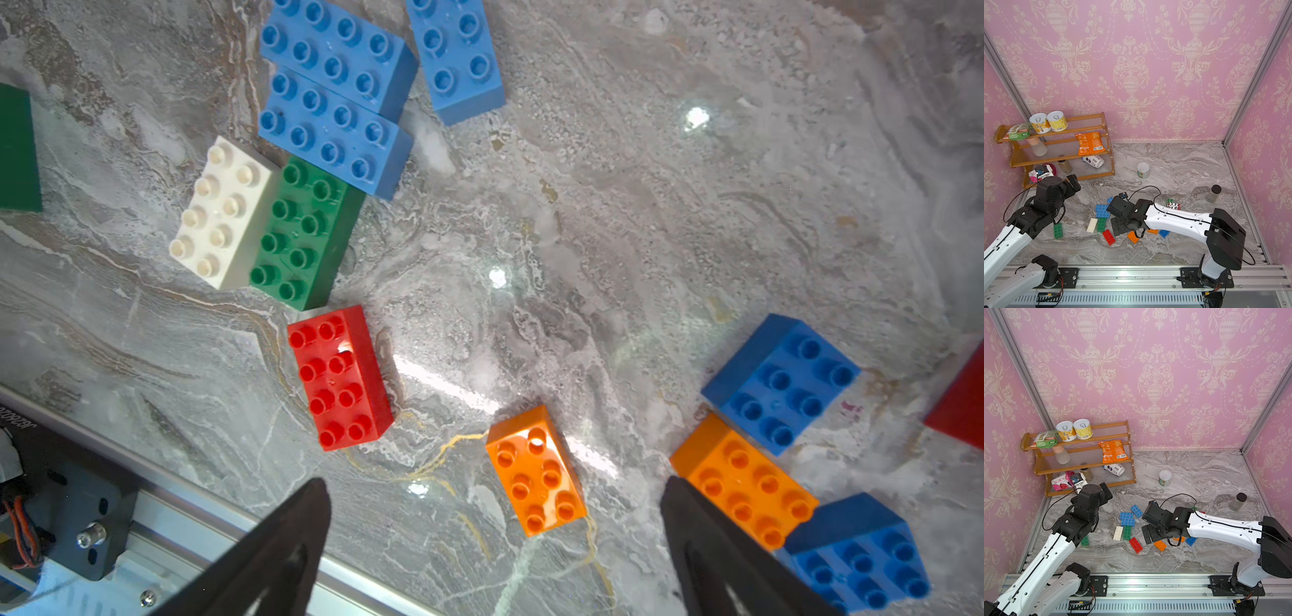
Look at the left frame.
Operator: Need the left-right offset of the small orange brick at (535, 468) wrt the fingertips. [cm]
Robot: 1.9 cm to the right, more or less.
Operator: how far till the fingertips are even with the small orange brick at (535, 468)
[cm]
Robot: 5.2 cm in the pointing direction.
